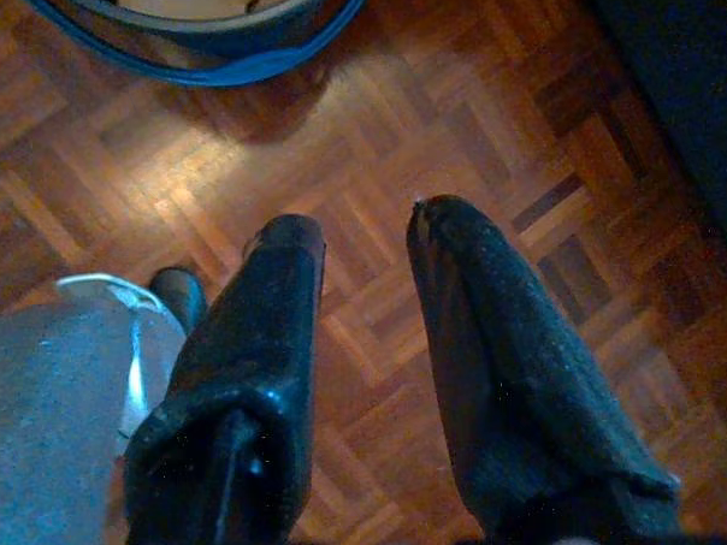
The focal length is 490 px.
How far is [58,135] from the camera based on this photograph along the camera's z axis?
0.577 meters

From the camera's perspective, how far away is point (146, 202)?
603 mm

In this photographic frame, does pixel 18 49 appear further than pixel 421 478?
No

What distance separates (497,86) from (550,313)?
2.164ft

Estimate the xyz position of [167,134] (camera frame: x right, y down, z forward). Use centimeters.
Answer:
(-24.1, -17.1, 59.4)

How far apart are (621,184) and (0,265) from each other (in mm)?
833

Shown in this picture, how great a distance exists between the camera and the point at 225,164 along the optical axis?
23.99 inches

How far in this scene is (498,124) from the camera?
65.7 cm

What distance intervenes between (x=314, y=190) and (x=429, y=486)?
1.469 feet

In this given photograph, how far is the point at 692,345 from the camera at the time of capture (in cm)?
75.3

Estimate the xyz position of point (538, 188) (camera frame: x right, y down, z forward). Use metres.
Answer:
(0.245, -0.118, 0.680)

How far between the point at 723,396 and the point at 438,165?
0.589 meters

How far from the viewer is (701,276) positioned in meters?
0.740

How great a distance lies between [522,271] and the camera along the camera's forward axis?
6.8 centimetres

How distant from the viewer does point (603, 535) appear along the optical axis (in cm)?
6.2

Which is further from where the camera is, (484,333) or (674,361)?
(674,361)

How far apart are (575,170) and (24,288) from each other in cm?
74.4

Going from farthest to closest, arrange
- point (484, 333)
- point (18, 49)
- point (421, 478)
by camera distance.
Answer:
point (421, 478)
point (18, 49)
point (484, 333)

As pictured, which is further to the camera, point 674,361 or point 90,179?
point 674,361

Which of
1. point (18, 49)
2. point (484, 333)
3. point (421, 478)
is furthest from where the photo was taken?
point (421, 478)

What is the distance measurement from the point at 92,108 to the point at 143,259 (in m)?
0.190

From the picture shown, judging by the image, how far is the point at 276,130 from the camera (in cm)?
61.2

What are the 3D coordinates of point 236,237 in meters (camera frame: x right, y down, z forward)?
(-0.163, -0.045, 0.624)
